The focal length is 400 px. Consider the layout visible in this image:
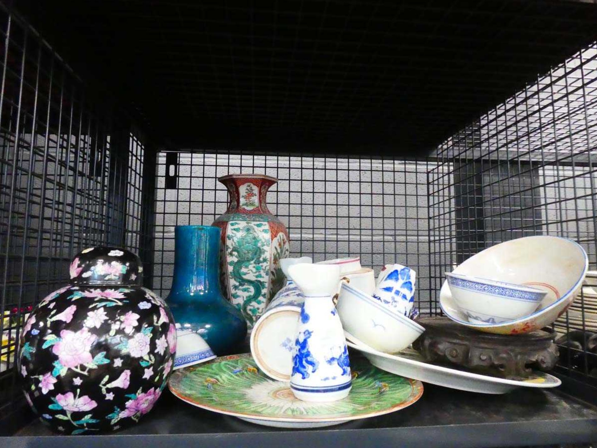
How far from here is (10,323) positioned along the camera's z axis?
1.48 ft

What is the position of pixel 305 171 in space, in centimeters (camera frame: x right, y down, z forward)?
(2, -16, 125)

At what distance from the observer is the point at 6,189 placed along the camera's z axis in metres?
0.52

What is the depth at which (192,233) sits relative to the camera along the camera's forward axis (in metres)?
0.73

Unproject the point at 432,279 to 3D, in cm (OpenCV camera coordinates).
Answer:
(37, 16, 112)

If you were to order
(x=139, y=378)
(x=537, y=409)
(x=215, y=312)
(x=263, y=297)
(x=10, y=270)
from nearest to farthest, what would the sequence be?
(x=139, y=378)
(x=537, y=409)
(x=10, y=270)
(x=215, y=312)
(x=263, y=297)

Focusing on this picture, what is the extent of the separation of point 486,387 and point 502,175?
659 millimetres

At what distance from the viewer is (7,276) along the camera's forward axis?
1.47 feet

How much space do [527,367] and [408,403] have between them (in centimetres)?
19

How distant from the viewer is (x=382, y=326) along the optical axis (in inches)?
20.4

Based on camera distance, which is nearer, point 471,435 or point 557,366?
point 471,435

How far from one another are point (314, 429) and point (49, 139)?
0.49 meters

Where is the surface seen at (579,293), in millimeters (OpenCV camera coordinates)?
(432, 107, 616)

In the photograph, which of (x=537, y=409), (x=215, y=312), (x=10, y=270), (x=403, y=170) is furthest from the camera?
(x=403, y=170)

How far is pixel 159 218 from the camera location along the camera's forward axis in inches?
43.6

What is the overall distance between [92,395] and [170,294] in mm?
353

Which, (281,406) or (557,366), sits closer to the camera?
(281,406)

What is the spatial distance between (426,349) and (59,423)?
44 centimetres

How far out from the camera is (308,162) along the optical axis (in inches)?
45.3

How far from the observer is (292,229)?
3.70 feet

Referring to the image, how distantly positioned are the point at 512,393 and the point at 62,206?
0.66m

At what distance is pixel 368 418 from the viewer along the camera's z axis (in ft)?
1.40

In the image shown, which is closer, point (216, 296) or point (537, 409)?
point (537, 409)
